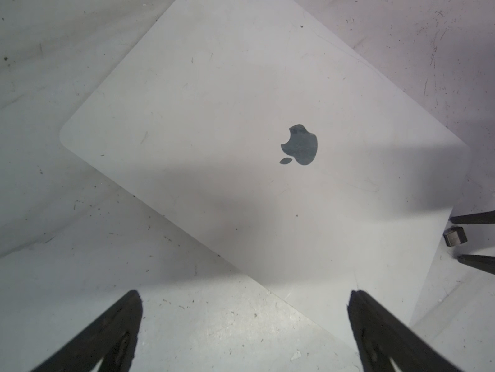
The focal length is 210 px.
The left/right gap between the gripper fingers and the laptop at [213, 129] measures 2.8 centimetres to the left.
In the gripper's frame, the laptop at [213, 129]'s up/down displacement from the approach line is 4.9 centimetres up.
Depth-wise, along the approach, the laptop at [213, 129] lies in front of the fingers by 10.6 centimetres.
